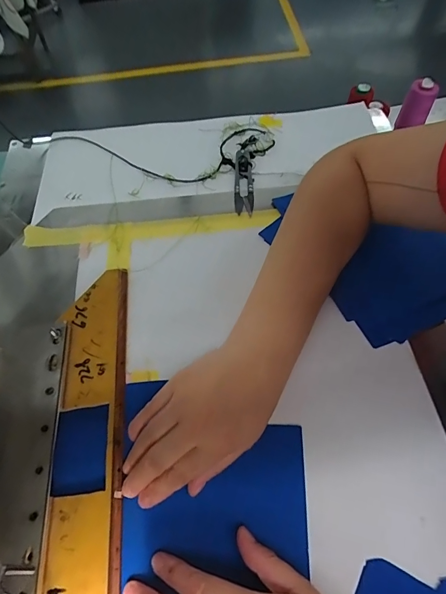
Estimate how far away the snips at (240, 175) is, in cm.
45.3
